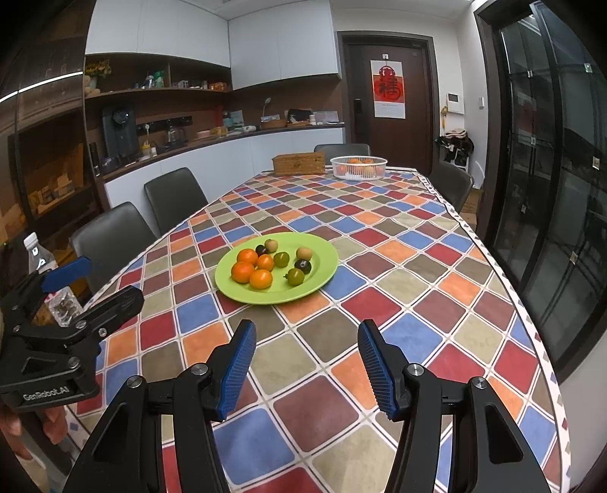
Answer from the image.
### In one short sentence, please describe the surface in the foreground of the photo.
It is a long table covered with a multicoloured pattern of diamond-shaped checks.

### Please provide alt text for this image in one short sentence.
Black gripper fingers extend over a dining table on which small round fruits rest on a plate.

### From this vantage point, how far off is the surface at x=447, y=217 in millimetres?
581 mm

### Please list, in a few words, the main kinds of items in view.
Plate of fruit, basket, brown box, bottle, chairs, table, cabinets, gripper

